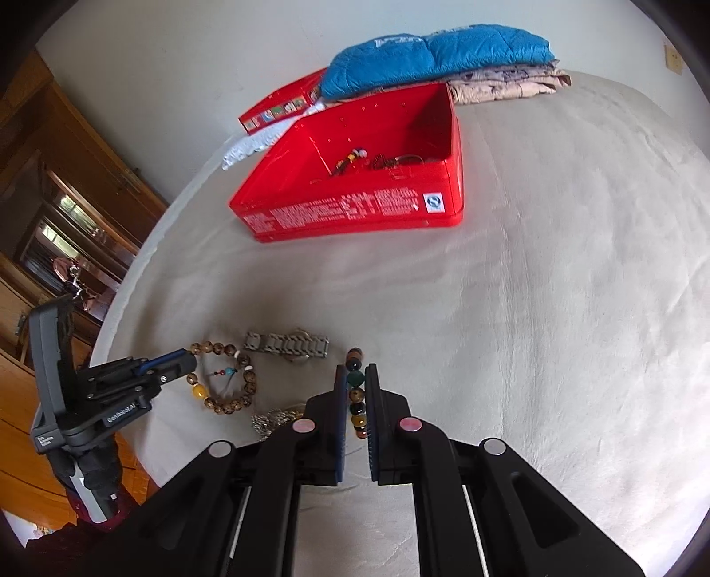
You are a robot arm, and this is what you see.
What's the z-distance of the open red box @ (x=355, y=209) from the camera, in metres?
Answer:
0.237 metres
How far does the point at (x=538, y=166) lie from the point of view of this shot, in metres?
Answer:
0.221 metres
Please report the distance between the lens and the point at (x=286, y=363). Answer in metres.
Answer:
0.222 metres
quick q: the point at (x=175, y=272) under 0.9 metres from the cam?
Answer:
yes
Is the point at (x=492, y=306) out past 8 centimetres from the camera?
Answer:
yes
